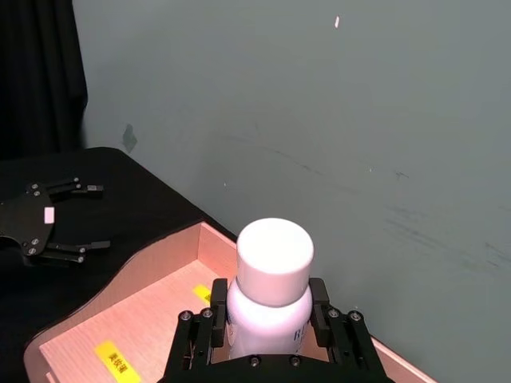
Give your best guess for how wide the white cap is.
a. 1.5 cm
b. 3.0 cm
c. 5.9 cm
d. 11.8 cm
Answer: b. 3.0 cm
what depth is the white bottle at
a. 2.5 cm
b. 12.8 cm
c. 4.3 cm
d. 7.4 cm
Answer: b. 12.8 cm
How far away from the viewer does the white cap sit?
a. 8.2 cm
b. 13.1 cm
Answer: b. 13.1 cm
